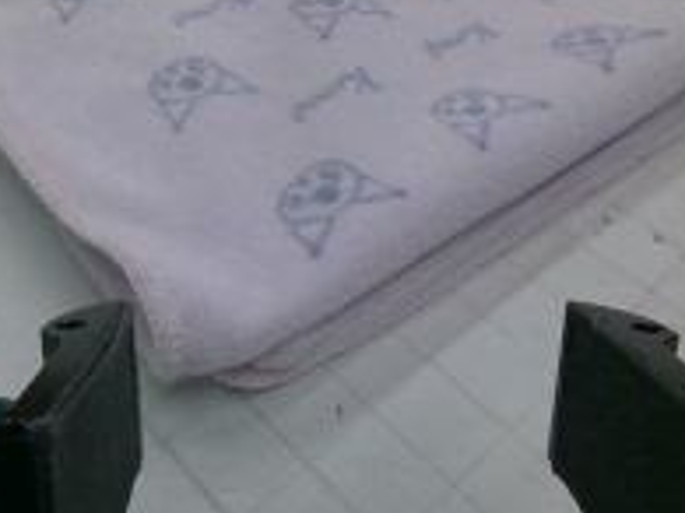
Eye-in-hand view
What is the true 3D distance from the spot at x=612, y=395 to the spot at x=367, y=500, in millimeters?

73 millimetres

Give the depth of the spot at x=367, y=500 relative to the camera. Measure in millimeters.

154 millimetres

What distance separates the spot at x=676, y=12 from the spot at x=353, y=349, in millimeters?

160 millimetres

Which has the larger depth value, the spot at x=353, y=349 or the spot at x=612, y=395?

the spot at x=353, y=349

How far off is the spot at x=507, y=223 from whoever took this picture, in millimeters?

210 millimetres

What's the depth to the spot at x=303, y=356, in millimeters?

172 millimetres

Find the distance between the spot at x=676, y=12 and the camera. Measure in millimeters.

255 millimetres

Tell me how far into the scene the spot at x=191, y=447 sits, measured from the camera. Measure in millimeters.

156 millimetres

